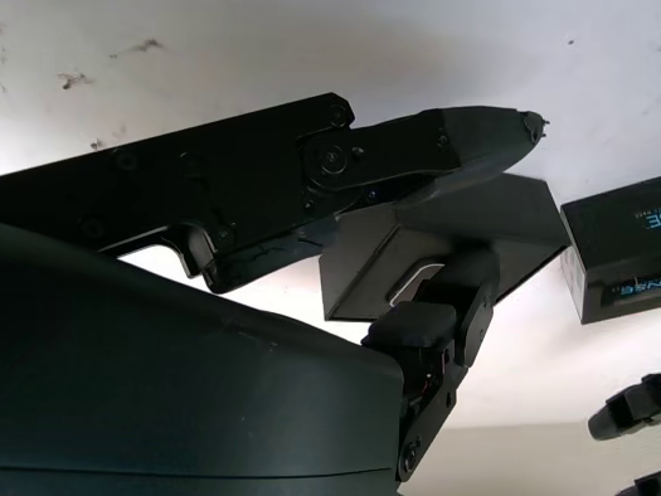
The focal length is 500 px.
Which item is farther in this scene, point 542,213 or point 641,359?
point 641,359

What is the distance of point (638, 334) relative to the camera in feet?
1.520

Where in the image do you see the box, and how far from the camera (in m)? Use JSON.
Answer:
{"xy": [486, 214], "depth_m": 0.202}

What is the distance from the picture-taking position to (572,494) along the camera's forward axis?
929 millimetres

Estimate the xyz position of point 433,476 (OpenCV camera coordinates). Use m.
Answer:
(0.182, 0.403, 0.868)

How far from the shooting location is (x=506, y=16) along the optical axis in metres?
0.153

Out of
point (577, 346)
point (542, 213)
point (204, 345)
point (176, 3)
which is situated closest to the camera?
point (204, 345)

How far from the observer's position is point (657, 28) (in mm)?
159

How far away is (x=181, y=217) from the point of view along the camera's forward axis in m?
0.079

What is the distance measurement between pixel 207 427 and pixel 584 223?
0.228 metres

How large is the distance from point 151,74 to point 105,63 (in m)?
0.014

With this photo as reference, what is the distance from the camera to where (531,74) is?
6.83 inches

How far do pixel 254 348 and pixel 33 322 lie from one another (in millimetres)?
26

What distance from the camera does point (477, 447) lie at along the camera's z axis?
900 millimetres

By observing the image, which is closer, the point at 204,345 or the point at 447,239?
the point at 204,345

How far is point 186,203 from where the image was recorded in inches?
3.13

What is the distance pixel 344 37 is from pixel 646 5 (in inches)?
3.93

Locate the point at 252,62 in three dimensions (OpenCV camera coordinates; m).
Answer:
(-0.025, -0.061, 0.162)
